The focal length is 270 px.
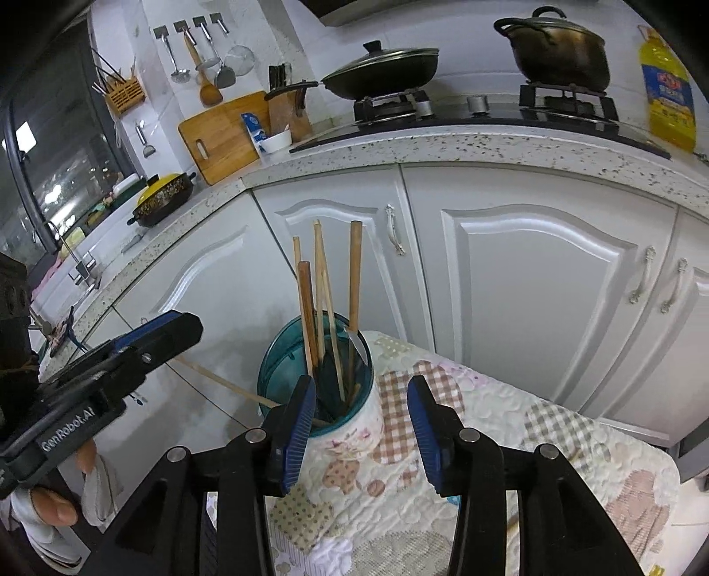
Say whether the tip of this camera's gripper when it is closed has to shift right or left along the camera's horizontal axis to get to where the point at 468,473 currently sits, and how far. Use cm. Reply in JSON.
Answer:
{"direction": "right", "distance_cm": 3.1}

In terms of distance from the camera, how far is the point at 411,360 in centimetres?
37.1

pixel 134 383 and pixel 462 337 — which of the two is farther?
pixel 462 337

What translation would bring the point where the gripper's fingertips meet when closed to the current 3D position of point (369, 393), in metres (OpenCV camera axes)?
(0.009, 0.031, 0.099)

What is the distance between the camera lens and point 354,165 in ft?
1.32

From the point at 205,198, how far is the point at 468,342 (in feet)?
2.33

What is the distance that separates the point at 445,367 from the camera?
34.7 centimetres

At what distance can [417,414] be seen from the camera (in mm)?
103

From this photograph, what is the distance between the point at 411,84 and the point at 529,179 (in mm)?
425

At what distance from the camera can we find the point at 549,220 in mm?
299

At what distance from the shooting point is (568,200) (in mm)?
257

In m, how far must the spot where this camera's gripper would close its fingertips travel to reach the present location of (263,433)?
0.06

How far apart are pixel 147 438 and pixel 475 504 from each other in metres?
0.82

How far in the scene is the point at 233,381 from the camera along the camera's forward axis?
747mm

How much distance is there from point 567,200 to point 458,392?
29.6cm

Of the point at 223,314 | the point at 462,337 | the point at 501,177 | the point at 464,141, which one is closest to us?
the point at 464,141

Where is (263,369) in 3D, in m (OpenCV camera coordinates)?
(-0.097, 0.057, 0.267)

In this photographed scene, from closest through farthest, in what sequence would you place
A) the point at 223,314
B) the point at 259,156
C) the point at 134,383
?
1. the point at 134,383
2. the point at 223,314
3. the point at 259,156

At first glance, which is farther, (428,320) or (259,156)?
(259,156)

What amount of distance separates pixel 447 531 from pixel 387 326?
584mm

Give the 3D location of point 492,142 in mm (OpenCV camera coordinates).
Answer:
(164, -210, 254)

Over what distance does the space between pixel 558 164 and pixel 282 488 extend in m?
0.38

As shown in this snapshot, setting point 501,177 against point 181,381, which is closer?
point 501,177

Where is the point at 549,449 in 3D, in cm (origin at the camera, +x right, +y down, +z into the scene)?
(6.3, 4.4, 6.5)

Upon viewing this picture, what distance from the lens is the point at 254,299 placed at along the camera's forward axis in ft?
2.46

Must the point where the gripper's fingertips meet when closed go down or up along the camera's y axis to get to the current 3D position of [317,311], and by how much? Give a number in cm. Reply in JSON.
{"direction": "up", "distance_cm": 4.0}

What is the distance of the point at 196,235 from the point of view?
0.56 meters
